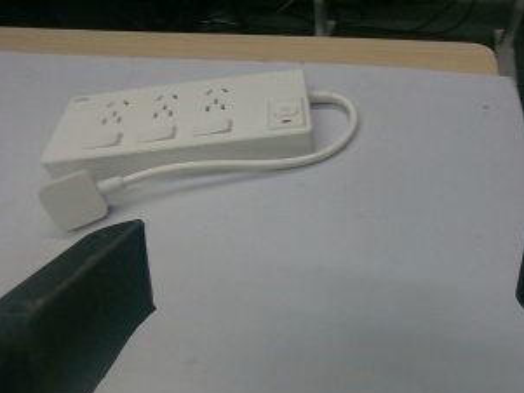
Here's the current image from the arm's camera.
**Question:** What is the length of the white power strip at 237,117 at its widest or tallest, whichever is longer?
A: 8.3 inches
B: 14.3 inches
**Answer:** A: 8.3 inches

